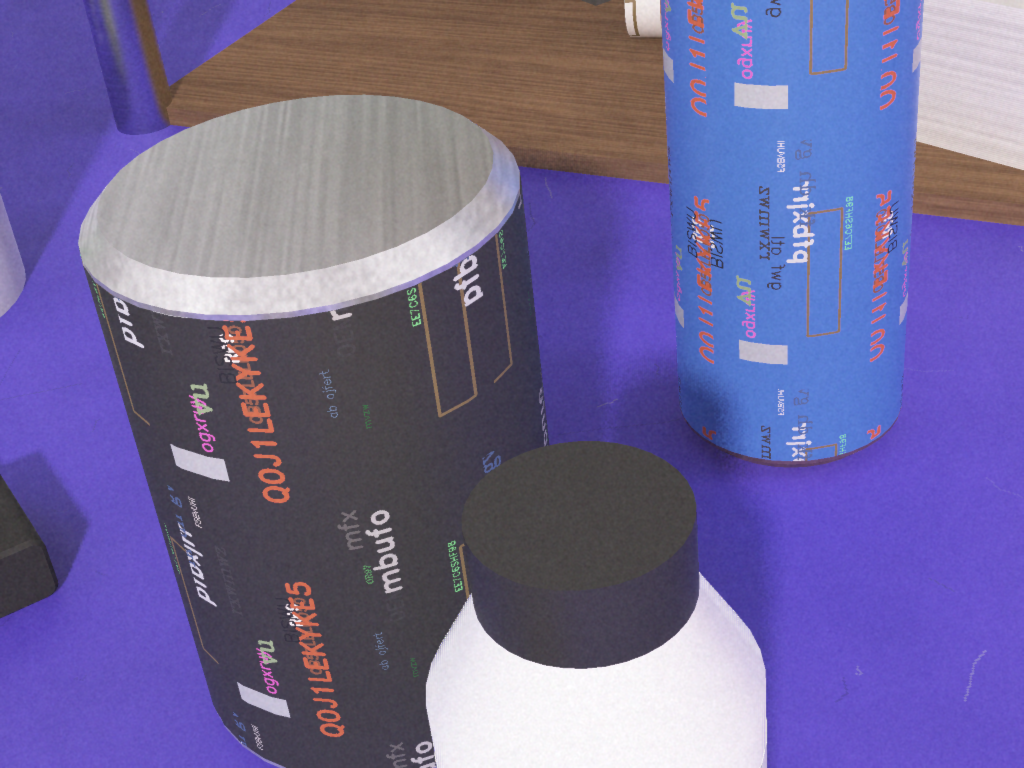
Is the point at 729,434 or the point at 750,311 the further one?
the point at 729,434

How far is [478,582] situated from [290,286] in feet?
0.19

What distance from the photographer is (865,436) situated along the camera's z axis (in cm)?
34.6

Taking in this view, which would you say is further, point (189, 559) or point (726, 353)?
point (726, 353)

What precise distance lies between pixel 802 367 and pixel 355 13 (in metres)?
0.34

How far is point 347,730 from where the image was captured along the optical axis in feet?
0.90

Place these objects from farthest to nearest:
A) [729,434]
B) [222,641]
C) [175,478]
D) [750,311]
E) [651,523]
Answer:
[729,434] > [750,311] > [222,641] > [175,478] > [651,523]

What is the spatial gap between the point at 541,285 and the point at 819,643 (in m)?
0.16

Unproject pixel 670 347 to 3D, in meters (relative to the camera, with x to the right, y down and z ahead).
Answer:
(0.042, -0.010, 0.399)

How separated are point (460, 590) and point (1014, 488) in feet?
0.47

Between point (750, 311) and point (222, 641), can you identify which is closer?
point (222, 641)

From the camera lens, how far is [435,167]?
250mm

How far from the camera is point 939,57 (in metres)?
0.45

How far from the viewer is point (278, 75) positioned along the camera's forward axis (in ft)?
1.85

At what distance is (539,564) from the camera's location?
186 millimetres

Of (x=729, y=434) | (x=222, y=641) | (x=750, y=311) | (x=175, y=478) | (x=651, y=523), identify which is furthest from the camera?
(x=729, y=434)

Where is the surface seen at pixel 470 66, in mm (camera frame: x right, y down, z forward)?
(-15, -116, 553)

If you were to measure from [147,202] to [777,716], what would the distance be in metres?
0.15

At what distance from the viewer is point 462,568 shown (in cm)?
26.0

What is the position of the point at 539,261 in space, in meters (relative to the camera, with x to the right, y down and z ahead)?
(0.008, -0.036, 0.443)

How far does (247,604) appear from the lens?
0.26 m

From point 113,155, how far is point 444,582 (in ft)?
1.07

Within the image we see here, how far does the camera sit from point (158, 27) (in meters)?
0.64
